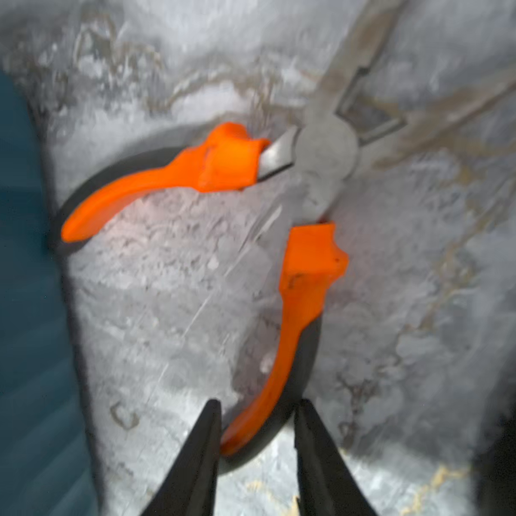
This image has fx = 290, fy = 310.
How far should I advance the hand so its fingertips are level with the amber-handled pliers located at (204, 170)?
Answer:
Close to 24 mm.
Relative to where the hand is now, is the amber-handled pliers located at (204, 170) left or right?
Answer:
left
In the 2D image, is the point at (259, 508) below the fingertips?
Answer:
Yes.
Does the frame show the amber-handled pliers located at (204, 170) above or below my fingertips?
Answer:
The amber-handled pliers located at (204, 170) appears above the fingertips in the frame.
